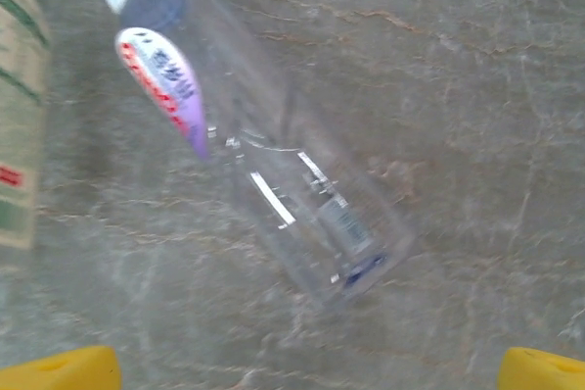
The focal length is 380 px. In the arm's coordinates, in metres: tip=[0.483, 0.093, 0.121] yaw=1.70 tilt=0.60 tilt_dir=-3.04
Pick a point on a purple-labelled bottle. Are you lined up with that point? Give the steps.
Purple-labelled bottle: pixel (284, 195)
Where the gripper would land, going straight down: (303, 320)
Offset right in the image ≈ -0.009 m
Offset up in the image ≈ 0.055 m
Image right, in the arm's axes = (cos(yaw), sin(yaw)) = (cos(1.70), sin(1.70)) = (-0.129, 0.992)
Image up, in the arm's axes = (-sin(yaw), cos(yaw)) = (-0.992, -0.129)
Move = offset right × image right + offset up × image up = -0.009 × (-0.129, 0.992) + 0.055 × (-0.992, -0.129) = (-0.053, -0.016) m
Goal = tip + move = (0.483, 0.093) + (-0.053, -0.016) = (0.430, 0.077) m
Distance to move = √((-0.053)² + (-0.016)²) = 0.055 m
Lined up (within 0.02 m)? 0.055 ≥ 0.02, so no
